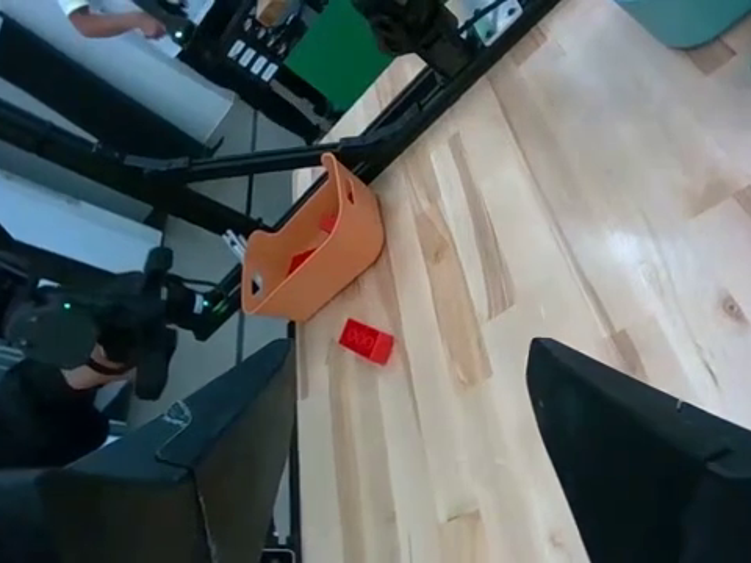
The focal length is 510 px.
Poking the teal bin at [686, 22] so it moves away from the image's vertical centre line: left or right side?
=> Left.
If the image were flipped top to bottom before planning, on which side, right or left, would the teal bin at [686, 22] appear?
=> Right.
